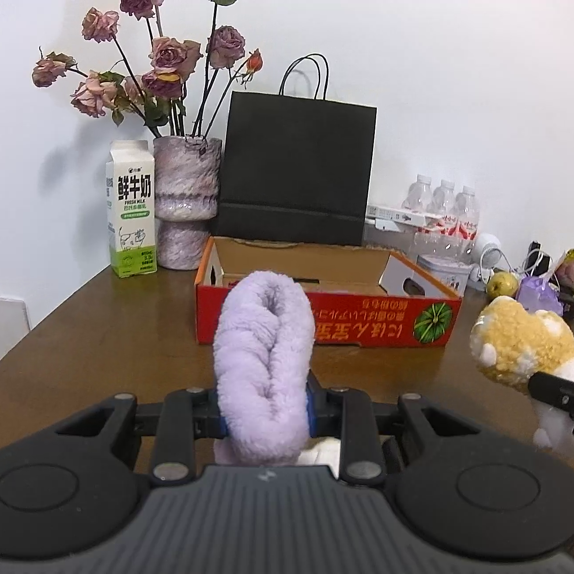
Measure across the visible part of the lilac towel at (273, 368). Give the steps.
Real span: about 3.3 cm
Opposite edges: (214, 367), (308, 369)
Apparent span = sqrt((308 - 214)^2 + (369 - 367)^2) = 94 px
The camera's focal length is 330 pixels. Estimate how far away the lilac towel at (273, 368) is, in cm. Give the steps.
Depth = focal length * real span / apparent span = 330 * 3.3 / 94 = 11.6 cm
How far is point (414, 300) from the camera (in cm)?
36.1
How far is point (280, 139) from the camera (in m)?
0.509
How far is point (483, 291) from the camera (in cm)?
64.3
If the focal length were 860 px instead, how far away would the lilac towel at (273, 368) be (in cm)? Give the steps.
Depth = focal length * real span / apparent span = 860 * 3.3 / 94 = 30.2 cm
